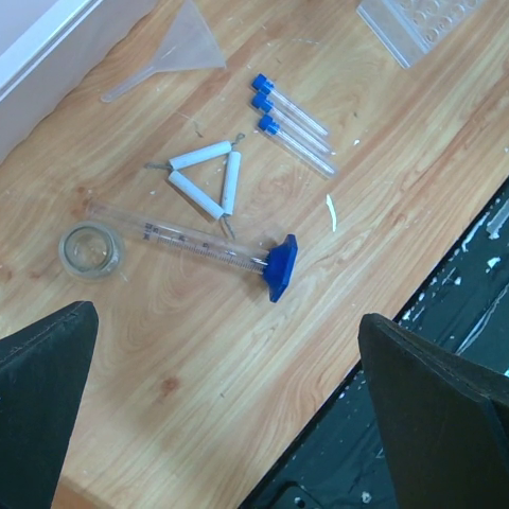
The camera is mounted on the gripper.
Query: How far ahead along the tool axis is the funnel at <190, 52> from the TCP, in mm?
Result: 309mm more.
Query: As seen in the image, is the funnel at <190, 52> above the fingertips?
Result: Yes.
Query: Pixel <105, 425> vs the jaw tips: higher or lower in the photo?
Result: In the photo, pixel <105, 425> appears lower than the jaw tips.
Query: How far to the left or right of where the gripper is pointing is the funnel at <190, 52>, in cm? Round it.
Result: Close to 4cm left.
